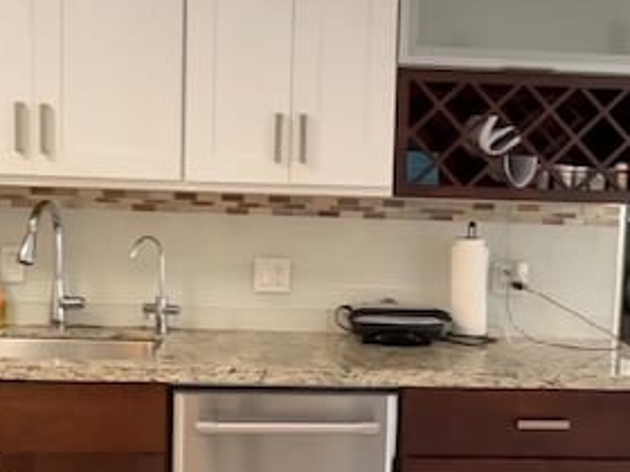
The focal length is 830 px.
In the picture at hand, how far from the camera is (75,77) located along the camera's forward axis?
2.31m

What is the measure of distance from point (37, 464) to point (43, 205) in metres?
0.80

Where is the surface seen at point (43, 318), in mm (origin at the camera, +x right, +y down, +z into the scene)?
(-861, 262, 2619)

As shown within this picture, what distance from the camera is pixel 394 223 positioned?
270cm

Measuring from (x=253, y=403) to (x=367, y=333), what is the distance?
53 centimetres

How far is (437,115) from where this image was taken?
2.43 meters

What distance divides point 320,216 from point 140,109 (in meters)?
0.68

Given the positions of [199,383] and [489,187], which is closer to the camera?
[199,383]

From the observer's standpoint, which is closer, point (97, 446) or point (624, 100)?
point (97, 446)

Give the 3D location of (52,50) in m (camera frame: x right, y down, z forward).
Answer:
(-0.72, -0.50, 2.30)

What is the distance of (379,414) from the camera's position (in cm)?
208

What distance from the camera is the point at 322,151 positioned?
2.38m

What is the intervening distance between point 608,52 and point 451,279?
2.64 feet

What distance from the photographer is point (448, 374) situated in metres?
2.10

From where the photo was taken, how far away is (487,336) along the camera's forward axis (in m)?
2.63

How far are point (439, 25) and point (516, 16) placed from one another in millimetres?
223

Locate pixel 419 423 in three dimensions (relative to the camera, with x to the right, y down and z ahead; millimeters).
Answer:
(265, 478, 2088)

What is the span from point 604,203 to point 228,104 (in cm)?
115

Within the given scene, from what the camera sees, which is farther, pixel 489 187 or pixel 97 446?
pixel 489 187

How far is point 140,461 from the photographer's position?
2.04 metres

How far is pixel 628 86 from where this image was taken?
2.44 m
